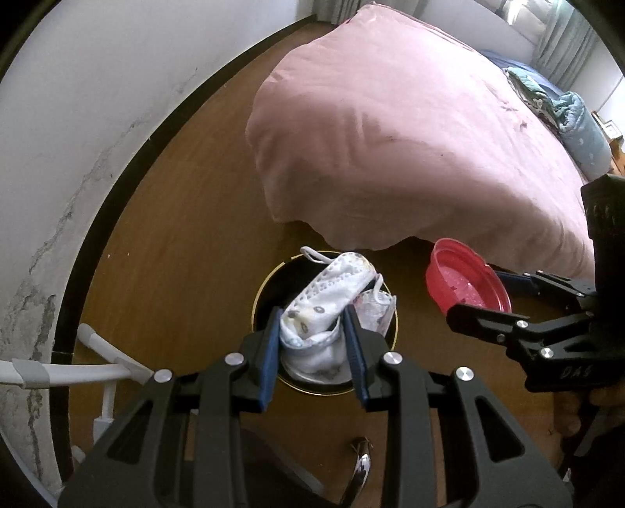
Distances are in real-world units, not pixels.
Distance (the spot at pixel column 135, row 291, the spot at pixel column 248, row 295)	36.1cm
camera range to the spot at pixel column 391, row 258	67.4cm
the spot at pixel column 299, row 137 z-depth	31.5cm
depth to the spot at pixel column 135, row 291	57.3cm
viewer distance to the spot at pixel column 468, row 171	29.3cm
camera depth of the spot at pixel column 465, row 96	46.7cm
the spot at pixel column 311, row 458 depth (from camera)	45.7cm
